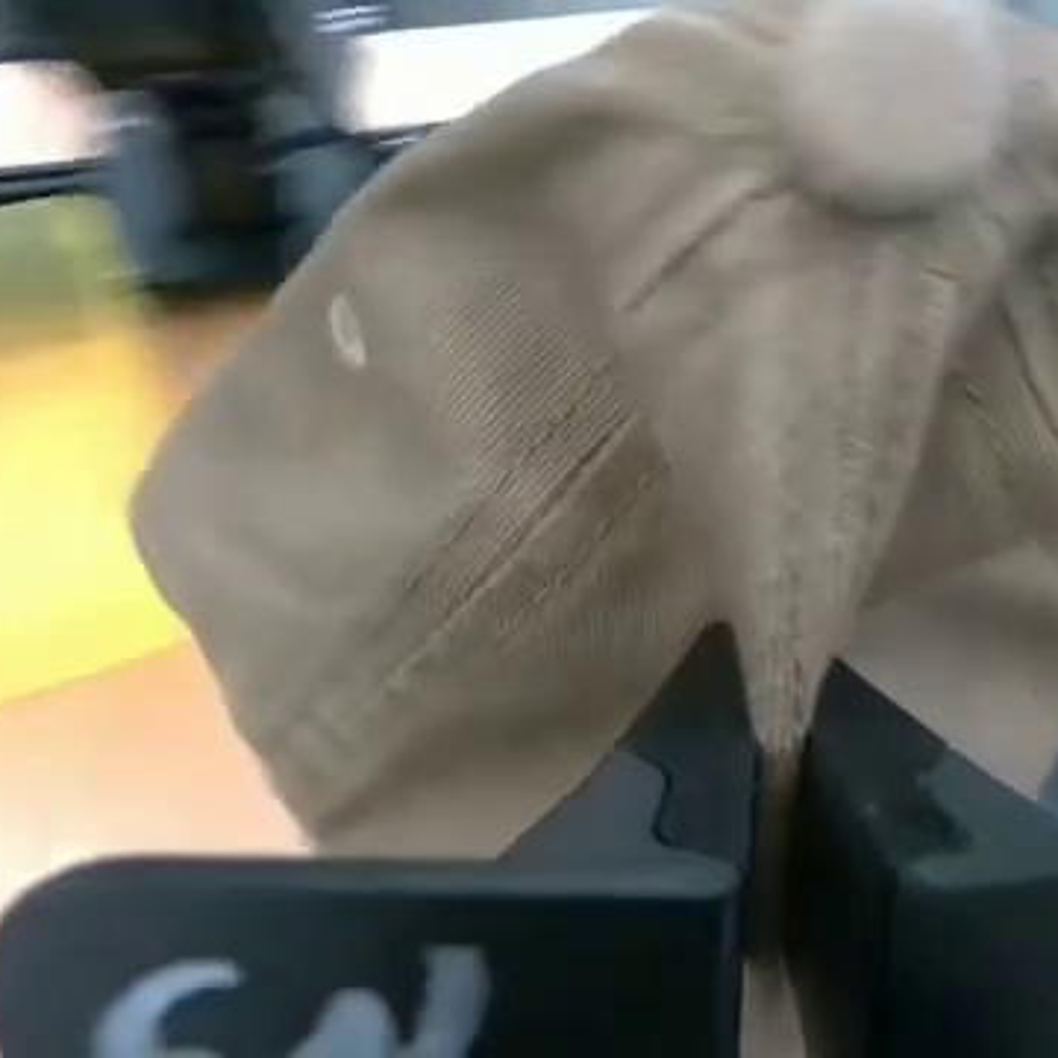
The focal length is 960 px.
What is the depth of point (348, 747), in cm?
13.1
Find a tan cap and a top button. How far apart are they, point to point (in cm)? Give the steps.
Tan cap: pixel (721, 415), depth ≈ 10.1 cm
Top button: pixel (897, 74), depth ≈ 10.1 cm
Difference across the image ≈ 4.1 cm
Depth difference = 10.1 − 10.1 = 0.0 cm
Total distance = √(difference across the image² + depth difference²) = √(4.1² + 0.0²) = 4.1 cm
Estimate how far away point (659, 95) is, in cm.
10.7
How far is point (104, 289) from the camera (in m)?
0.429
